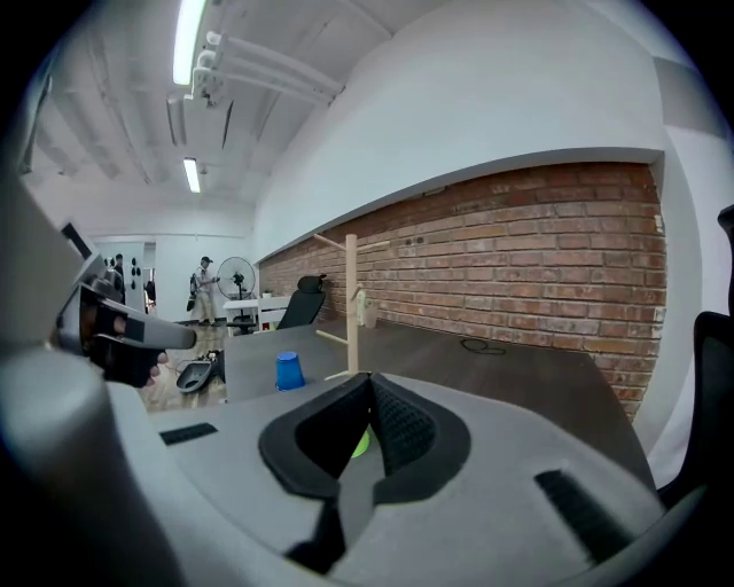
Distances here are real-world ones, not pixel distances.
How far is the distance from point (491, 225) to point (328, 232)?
4.093 feet

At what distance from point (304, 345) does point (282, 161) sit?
9.955ft

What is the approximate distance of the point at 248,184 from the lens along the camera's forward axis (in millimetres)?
3084

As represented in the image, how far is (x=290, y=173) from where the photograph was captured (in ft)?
6.240

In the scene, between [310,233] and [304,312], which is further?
[310,233]

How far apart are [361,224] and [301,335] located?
81.5 centimetres

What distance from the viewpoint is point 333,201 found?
116.2cm

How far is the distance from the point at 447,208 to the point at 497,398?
75.7cm

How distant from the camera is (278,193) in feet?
7.584

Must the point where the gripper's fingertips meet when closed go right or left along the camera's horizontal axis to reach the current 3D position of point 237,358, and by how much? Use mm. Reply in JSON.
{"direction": "left", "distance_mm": 433}

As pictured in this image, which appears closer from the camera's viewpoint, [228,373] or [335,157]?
[228,373]

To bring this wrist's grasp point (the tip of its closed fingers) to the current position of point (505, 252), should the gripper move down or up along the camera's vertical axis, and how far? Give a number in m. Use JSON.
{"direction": "up", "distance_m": 0.189}

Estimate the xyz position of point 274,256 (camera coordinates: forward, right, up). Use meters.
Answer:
(2.839, -1.690, 0.563)

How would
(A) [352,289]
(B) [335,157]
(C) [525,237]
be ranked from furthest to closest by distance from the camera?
(B) [335,157] → (C) [525,237] → (A) [352,289]

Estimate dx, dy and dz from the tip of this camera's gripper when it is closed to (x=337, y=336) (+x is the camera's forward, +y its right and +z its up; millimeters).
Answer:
(642, -134, -165)

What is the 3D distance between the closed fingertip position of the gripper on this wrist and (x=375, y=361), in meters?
0.439

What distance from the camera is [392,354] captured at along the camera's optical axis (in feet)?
1.820

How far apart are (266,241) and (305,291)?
6.631 feet

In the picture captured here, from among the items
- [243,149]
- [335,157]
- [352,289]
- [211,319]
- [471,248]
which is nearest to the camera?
[352,289]

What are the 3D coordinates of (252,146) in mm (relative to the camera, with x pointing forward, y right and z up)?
(2015, -1890, 2302)

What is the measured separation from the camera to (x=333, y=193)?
1164mm

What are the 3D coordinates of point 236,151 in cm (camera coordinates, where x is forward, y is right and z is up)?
(204.4, -225.2, 231.3)

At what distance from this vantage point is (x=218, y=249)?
3514 millimetres

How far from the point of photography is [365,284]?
1149 millimetres

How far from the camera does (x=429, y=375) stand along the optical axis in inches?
16.29

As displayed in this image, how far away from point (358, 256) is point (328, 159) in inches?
34.40

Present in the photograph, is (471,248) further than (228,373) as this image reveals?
Yes
